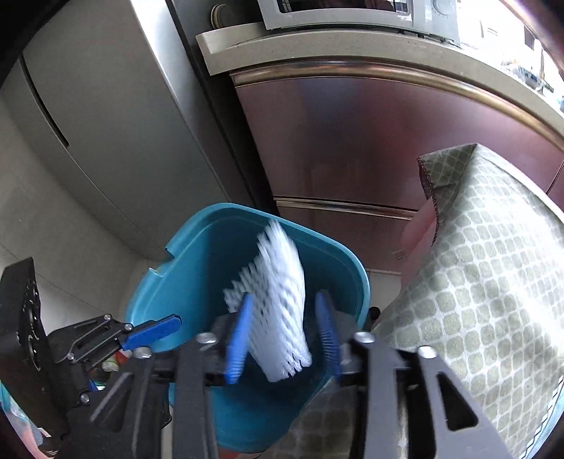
Okay, pixel [449, 161] versus pixel [209, 339]: which one's closer to the camera? Reply in plain English. -> Pixel [209, 339] is closer to the camera.
Estimate how far from the lens pixel [231, 119] is. Reply in plain English. -> Looks like 37.6 centimeters.
How far off is pixel [167, 100] from pixel [209, 339]? Reply in plain English. -> Around 34.7 centimeters, point to point.
Find which of pixel [123, 267] and pixel [381, 130] lies farther from the camera. Reply in plain English. -> Probably pixel [123, 267].
If I'm looking through this camera, how far away is pixel [351, 94]? Reply in plain English. -> Maybe 26.8 centimeters.
What's the range from the camera to pixel [167, 100]? Reply in plain English. -> I'd say 24.5 centimeters.
